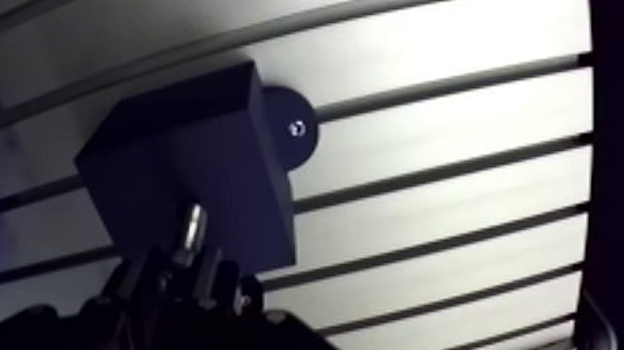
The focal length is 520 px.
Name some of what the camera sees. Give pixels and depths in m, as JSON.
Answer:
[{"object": "small screw", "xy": [295, 127], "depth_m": 0.257}]

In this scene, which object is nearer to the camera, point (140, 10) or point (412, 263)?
point (140, 10)

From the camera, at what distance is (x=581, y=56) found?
271 mm

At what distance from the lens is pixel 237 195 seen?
20.7cm

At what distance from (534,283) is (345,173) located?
6.55 inches

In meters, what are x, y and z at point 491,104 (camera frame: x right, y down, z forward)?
(0.099, -0.040, 0.273)

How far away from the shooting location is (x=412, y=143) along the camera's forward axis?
0.921ft

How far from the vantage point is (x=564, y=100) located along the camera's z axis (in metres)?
0.274

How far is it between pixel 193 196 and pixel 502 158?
184mm

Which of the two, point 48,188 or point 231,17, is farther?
point 48,188

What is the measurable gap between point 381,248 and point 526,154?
0.346 ft

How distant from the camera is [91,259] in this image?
0.304 metres

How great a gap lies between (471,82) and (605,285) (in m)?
1.711

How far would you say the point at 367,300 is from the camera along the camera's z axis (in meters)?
0.329

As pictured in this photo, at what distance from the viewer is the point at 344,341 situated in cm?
34.6

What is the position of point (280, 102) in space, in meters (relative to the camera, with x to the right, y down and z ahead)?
(-0.015, -0.035, 0.253)

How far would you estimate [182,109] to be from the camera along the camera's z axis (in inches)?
8.29

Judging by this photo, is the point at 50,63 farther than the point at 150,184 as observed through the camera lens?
Yes
